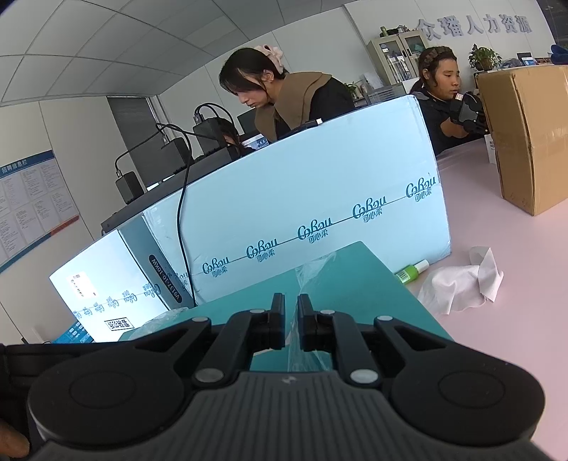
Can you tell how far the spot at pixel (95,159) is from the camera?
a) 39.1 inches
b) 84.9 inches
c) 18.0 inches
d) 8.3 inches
b

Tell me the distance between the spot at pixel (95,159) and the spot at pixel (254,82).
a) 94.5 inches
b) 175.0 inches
a

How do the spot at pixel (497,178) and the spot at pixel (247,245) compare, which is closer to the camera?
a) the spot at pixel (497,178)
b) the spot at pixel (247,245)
b

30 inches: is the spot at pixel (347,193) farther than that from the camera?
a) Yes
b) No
b

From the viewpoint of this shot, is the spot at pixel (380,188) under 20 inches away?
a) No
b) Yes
b

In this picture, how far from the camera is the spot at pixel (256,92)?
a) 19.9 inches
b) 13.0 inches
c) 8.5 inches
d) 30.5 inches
d

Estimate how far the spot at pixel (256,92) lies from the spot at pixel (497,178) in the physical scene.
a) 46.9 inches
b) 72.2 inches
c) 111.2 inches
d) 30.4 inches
d

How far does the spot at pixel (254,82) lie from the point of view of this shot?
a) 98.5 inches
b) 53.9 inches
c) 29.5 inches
c

